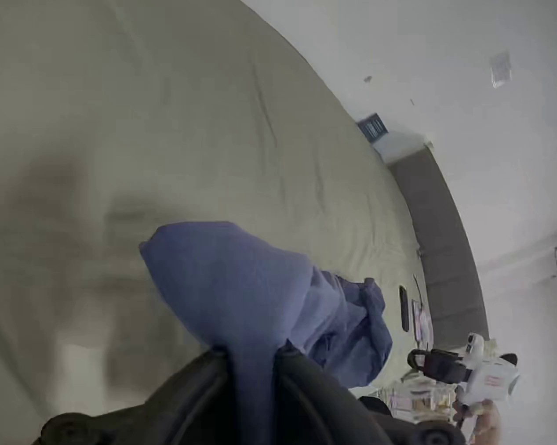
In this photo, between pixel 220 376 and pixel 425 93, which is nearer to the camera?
pixel 220 376

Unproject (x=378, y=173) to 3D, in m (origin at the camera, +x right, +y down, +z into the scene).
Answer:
(0.461, -0.225, 1.080)

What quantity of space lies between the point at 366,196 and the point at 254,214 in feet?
1.794

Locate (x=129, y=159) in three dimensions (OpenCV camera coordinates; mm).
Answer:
(-124, -54, 180)

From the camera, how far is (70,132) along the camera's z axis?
0.463 ft

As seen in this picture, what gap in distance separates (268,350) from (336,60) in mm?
1236

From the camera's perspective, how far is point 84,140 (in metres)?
0.150

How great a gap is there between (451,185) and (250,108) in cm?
206.7

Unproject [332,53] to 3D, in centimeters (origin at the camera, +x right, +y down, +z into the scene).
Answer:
(25.6, -76.4, 95.3)

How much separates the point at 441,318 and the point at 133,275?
4.093 feet

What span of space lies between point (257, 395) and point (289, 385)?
19 millimetres

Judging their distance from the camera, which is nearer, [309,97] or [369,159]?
[309,97]

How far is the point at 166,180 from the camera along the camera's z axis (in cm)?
20.5

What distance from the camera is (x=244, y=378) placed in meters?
0.080

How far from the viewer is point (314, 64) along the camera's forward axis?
1003 mm

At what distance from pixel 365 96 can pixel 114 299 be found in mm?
1369

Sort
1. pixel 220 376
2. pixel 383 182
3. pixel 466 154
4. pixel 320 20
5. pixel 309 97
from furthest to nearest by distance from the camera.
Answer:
pixel 466 154
pixel 383 182
pixel 320 20
pixel 309 97
pixel 220 376

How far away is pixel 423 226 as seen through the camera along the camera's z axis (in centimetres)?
119.0

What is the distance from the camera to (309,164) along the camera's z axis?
0.460 metres

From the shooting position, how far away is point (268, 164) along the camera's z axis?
1.137ft

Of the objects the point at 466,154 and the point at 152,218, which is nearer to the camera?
the point at 152,218

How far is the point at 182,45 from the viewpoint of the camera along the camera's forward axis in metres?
0.285

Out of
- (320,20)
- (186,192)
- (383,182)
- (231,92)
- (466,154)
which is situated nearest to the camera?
(186,192)
